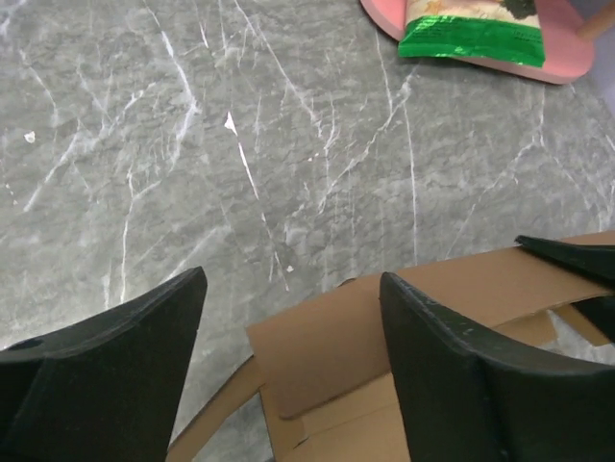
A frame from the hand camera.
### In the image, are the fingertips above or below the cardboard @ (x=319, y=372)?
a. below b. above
b. above

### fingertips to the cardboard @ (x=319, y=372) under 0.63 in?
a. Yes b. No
b. No

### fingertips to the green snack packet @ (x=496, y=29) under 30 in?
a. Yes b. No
a. Yes

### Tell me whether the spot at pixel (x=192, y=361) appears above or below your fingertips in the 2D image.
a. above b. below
b. below

